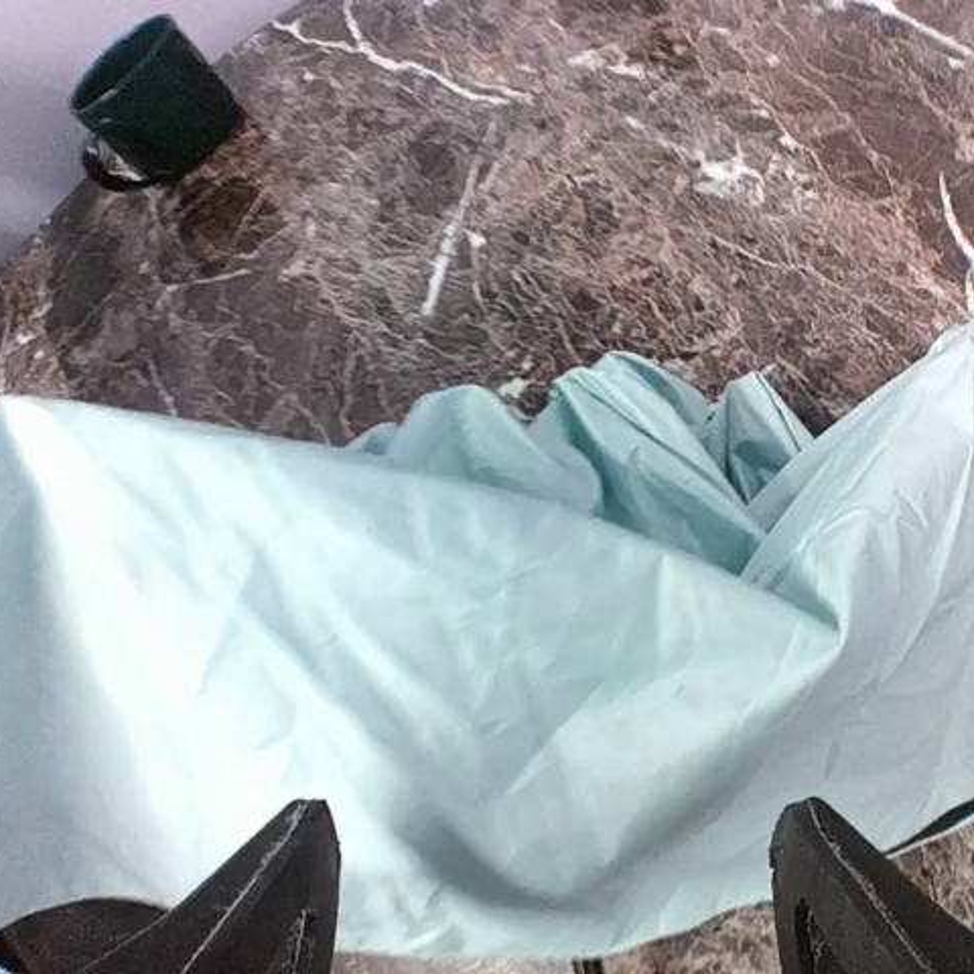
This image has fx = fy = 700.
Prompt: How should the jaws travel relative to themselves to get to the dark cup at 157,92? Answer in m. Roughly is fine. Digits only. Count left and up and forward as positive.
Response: [0.24, 0.16, 0.33]

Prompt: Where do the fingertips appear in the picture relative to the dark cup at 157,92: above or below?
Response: below

